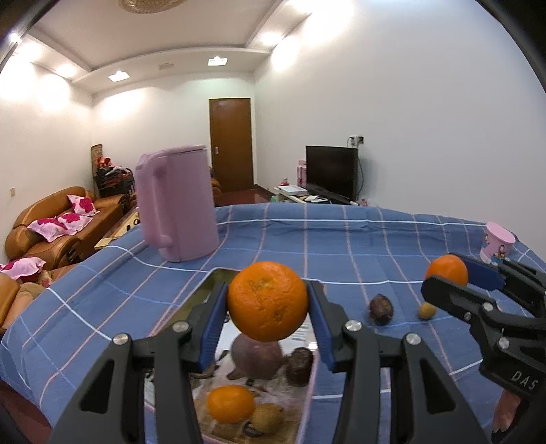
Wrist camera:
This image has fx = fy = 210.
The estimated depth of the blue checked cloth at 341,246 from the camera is 40.2 centimeters.
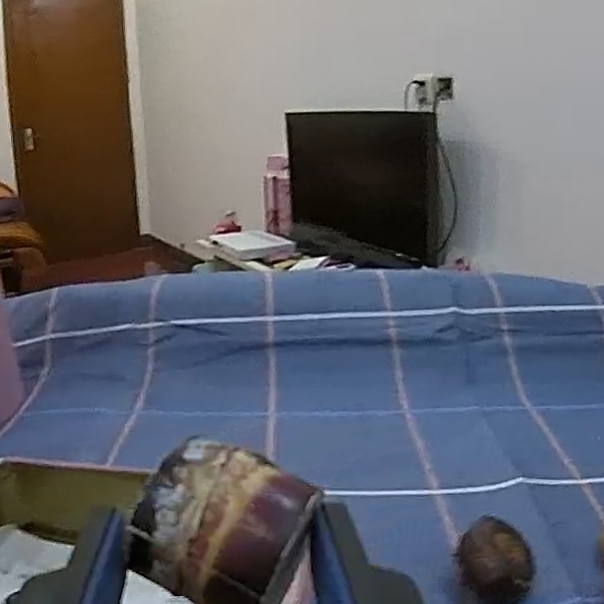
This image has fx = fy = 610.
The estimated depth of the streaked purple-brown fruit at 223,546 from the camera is 10.8 centimeters.
